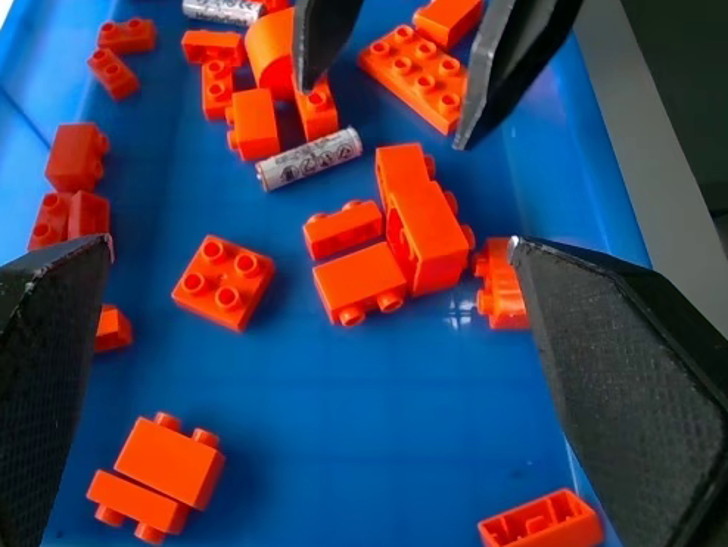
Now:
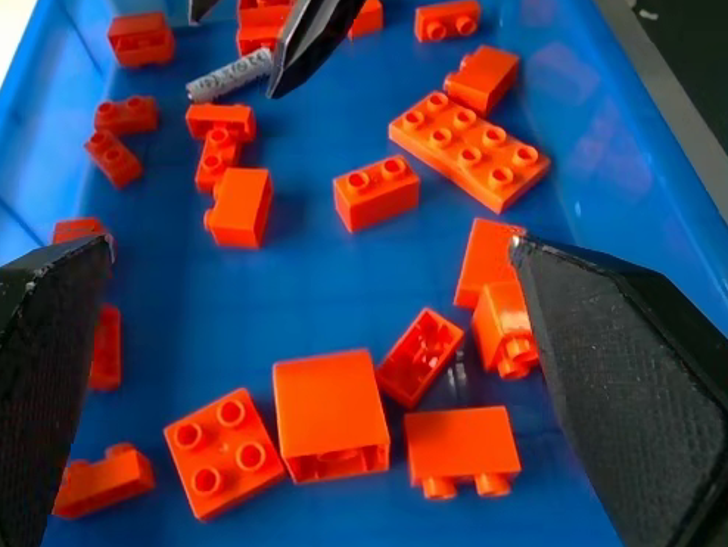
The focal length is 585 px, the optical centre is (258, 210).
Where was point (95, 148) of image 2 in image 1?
[96, 63]
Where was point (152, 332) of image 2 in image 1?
[137, 219]
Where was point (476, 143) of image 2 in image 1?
[432, 72]
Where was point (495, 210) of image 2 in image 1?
[442, 130]
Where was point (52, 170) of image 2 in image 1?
[57, 78]
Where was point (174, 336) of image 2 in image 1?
[155, 224]
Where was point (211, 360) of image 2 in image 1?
[185, 243]
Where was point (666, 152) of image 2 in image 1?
[572, 77]
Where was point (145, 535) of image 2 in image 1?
[120, 374]
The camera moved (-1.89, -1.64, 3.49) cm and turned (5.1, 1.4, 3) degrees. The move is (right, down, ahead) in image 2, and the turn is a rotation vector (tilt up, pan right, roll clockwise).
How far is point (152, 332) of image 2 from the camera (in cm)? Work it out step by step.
Same point in image 1: (137, 219)
Lens distortion: small
Without the rotation = (137, 219) rotated by (-5.1, -1.4, -3) degrees = (123, 278)
Parallax in y = 278 − 332 = -54 px
Pixels from centre = 278 − 210 = 68 px
Depth = (focal length × move down − pixels from centre × move ahead) / parallax = (585 × (-1.64) − 68 × 3.49) / (-54) = (-959.4 − 237.32) / (-54) = -1196.72 / (-54) = 22.2 cm
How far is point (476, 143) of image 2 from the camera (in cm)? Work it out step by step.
Same point in image 1: (432, 72)
Lens distortion: small
Without the rotation = (432, 72) rotated by (-5.1, -1.4, -3) degrees = (408, 118)
Parallax in x = 408 − 476 = -68 px
Pixels from centre = 408 − 258 = 150 px
Depth = (focal length × move right − pixels from centre × move ahead) / parallax = (585 × (-1.89) − 150 × 3.49) / (-68) = (-1105.65 − 523.5) / (-68) = -1629.15 / (-68) = 24.0 cm
